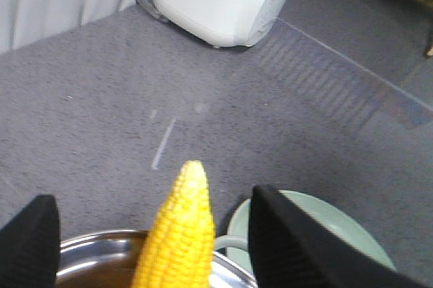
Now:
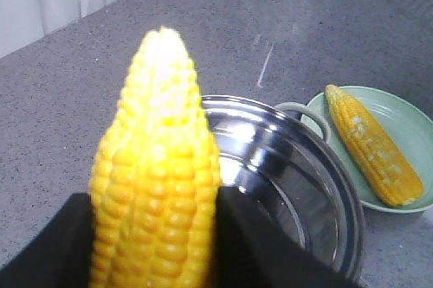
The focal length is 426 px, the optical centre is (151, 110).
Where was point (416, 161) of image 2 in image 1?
out of view
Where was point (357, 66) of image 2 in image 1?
[277, 161]
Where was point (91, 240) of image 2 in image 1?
on the gripper
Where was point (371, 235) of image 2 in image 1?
out of view
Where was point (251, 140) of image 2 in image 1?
out of view
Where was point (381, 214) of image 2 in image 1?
out of view
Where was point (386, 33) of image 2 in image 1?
[301, 122]
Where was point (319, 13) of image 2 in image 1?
[231, 95]
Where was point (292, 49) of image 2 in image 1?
[205, 138]
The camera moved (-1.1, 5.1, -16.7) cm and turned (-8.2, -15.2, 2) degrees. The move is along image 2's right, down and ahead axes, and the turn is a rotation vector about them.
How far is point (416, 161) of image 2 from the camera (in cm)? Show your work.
Same point in image 1: out of view, so can't triangulate
Depth by eye: about 55.2 cm
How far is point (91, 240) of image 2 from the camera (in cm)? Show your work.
Same point in image 1: it moves with the camera, so can't triangulate
Depth by eye: about 10.9 cm
